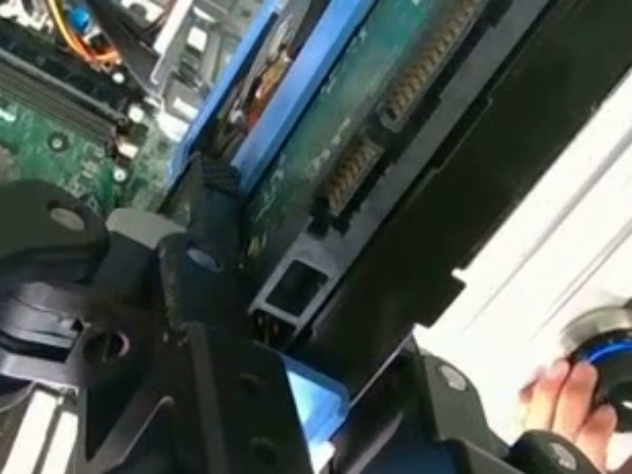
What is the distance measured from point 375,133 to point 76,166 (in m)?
0.366

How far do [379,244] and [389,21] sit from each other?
0.110ft

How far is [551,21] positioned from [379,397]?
58 mm

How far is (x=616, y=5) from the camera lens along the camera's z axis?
10.4 cm

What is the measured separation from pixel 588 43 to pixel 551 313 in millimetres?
450

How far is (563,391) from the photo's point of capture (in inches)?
20.31

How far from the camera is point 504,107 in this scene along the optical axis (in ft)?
0.362

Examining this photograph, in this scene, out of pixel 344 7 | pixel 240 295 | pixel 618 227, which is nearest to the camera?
pixel 240 295

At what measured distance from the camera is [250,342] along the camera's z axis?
0.095 metres

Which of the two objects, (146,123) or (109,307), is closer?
(109,307)

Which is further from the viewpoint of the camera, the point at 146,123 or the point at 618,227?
the point at 618,227

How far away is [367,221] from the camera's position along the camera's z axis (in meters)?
0.119

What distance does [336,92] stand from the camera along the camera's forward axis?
0.133 meters

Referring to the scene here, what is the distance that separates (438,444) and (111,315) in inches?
1.79

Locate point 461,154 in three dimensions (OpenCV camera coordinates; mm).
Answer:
(19, -11, 114)

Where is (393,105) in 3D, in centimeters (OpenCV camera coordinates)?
(1.0, -1.8, 11.5)

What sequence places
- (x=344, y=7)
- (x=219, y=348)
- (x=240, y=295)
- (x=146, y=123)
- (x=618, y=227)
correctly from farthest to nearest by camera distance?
(x=618, y=227) > (x=146, y=123) > (x=344, y=7) > (x=240, y=295) > (x=219, y=348)

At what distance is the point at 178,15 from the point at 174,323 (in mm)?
210

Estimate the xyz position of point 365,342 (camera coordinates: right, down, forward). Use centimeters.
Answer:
(0.7, 1.6, 12.6)

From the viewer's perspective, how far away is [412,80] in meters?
0.113

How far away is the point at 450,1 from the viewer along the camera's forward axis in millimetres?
110

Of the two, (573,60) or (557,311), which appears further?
(557,311)

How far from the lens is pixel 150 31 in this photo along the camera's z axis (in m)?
0.367
